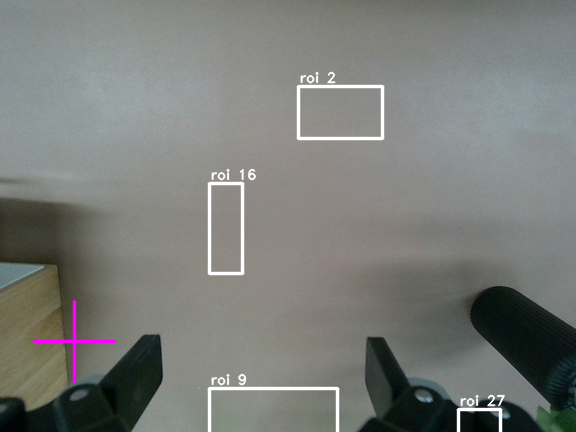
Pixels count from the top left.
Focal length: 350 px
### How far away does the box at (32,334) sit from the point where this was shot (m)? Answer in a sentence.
It's about 0.524 meters away.

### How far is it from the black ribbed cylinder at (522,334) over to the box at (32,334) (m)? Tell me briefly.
Looks like 0.706 meters.

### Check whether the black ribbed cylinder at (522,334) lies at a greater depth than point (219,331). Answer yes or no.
no

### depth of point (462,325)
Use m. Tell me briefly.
Estimated at 0.597 meters.

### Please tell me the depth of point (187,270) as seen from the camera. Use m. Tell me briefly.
Roughly 0.577 meters.

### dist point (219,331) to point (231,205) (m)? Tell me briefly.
Straight line: 0.222 meters.

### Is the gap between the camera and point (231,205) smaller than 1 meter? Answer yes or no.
yes

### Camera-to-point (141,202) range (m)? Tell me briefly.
About 0.554 meters.

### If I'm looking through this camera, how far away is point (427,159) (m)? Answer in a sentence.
I'd say 0.539 meters.

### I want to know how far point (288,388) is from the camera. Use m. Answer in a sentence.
The camera is 0.623 meters from point (288,388).

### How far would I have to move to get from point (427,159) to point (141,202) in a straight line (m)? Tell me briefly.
approx 0.456 meters

